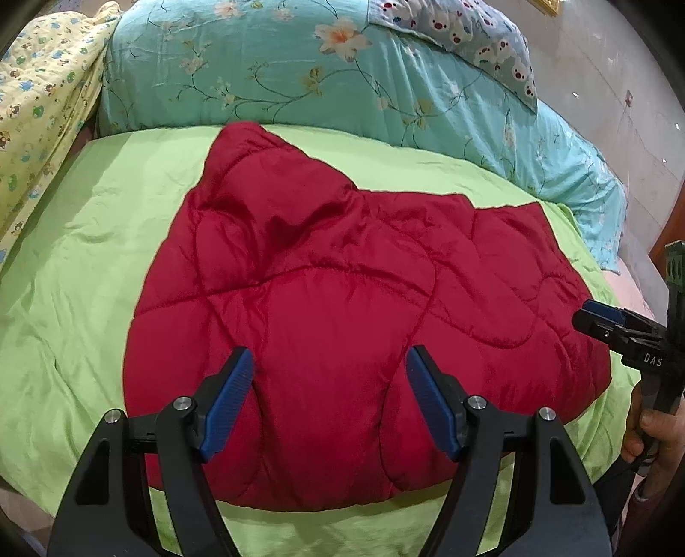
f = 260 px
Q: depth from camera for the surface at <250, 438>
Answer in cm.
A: 11.0
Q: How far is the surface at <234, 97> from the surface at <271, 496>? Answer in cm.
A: 62.0
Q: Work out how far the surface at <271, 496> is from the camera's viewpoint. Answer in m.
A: 0.103
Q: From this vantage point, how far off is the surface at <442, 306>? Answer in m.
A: 0.182
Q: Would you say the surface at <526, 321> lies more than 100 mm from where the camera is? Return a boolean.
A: true
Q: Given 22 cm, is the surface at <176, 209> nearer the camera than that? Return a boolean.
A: false
